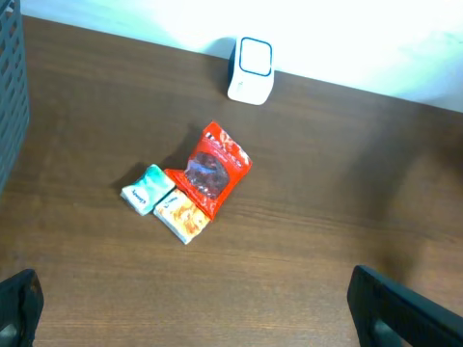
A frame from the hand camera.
### Sliding a ruler held flat across the picture from its top edge downward, which of the small teal packet seen at (146, 192) or the white barcode scanner does the ruler reach first?
the white barcode scanner

### After mirroring the image left-to-right, would the small teal packet seen at (146, 192) sit to the right or left of the white barcode scanner?
right

### To pan the camera from the small teal packet seen at (146, 192) toward the white barcode scanner, which way should it turn, right or left?
right

### Reading the photo row by row from the bottom, which of the white barcode scanner or the small teal packet seen at (146, 192) would you reach first?
the small teal packet

